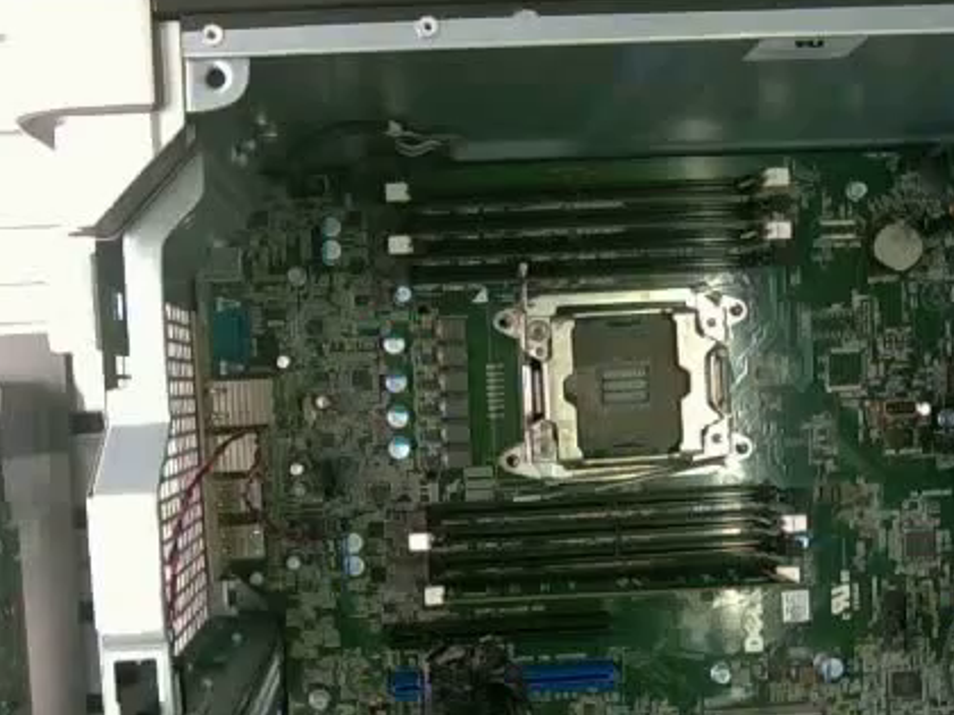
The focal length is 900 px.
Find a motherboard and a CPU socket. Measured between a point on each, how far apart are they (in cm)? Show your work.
Motherboard: at (591, 443), depth ≈ 35.9 cm
CPU socket: at (625, 371), depth ≈ 35.8 cm
Offset in the image plane ≈ 3.2 cm
Depth offset = 35.9 - 35.8 = 0.1 cm
Total distance = sqrt(offset in the image plane^2 + depth offset^2) = sqrt(3.2^2 + 0.1^2) = 3.2 cm
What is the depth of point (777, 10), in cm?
21.1
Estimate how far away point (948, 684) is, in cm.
36.5
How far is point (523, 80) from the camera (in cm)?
24.4
